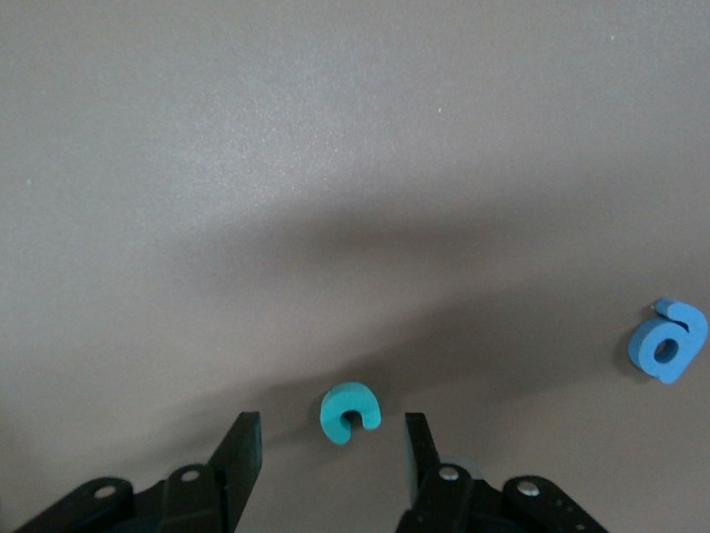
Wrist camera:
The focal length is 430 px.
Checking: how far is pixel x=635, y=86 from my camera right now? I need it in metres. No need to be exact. 0.17 metres.
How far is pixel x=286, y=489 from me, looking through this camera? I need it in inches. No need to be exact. 8 inches.
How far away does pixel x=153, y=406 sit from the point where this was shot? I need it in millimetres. 182 millimetres.
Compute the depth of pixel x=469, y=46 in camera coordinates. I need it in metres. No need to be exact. 0.16 metres.
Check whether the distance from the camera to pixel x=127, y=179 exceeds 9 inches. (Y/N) N.
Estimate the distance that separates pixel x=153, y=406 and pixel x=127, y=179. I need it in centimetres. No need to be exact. 9 centimetres.
